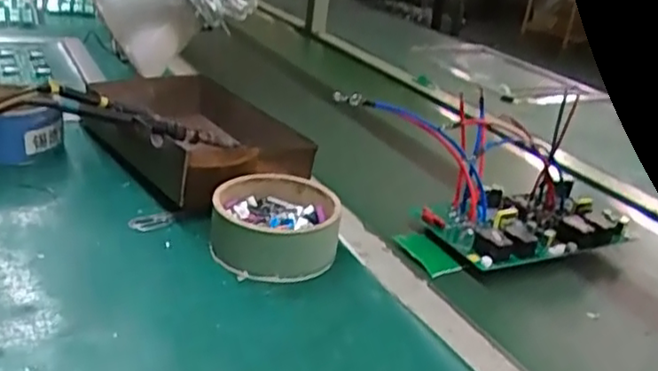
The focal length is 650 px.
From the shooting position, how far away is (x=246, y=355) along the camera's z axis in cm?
49.5

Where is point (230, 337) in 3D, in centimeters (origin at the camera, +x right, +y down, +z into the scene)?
(-7.8, 12.0, 51.3)

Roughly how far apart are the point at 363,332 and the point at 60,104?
0.444m

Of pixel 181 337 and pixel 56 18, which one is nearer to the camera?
pixel 181 337

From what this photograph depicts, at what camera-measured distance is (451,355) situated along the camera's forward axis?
1.683 feet

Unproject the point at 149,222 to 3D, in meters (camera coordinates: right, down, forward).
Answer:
(-0.184, 0.038, 0.664)

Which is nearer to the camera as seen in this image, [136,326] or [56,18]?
[136,326]

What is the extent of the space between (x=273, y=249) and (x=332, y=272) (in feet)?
0.249

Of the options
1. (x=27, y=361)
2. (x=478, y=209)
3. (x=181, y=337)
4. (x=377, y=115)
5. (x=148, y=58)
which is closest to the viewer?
(x=27, y=361)

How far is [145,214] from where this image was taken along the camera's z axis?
2.220 feet

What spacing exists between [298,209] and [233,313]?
158 mm

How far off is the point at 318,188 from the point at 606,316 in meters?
0.307

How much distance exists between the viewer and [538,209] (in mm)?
787

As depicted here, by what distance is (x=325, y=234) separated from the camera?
0.595 meters

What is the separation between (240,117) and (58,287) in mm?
342

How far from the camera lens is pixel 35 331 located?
48.8 cm

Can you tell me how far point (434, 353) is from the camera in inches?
20.30

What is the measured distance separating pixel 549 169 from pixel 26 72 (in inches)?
30.91

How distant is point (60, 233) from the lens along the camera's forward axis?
2.057 feet

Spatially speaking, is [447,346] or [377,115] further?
[377,115]

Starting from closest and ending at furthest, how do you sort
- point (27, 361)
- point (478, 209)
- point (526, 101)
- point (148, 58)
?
point (27, 361) → point (478, 209) → point (148, 58) → point (526, 101)

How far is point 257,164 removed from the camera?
72.3 centimetres

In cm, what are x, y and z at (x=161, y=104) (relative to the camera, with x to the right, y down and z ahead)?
(-22.7, -11.0, 88.4)
